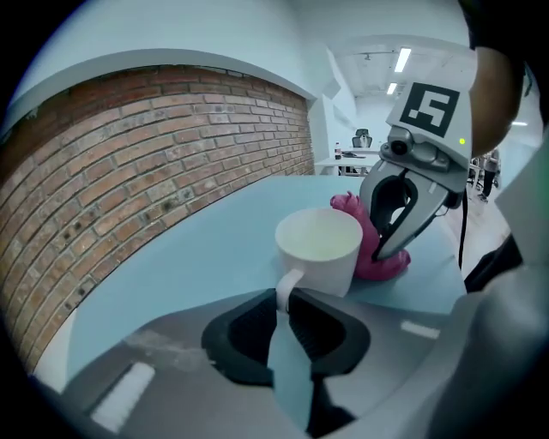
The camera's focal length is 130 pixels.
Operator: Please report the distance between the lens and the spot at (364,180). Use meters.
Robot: Around 0.143 meters.
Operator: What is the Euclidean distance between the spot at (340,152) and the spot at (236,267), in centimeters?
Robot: Around 124.4 centimeters.
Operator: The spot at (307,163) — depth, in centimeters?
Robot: Around 125.8 centimeters.
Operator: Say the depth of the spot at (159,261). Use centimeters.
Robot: Around 26.7 centimeters.
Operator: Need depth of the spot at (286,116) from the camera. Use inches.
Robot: Around 33.9 inches.
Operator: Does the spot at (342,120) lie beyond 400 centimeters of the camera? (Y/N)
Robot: N.
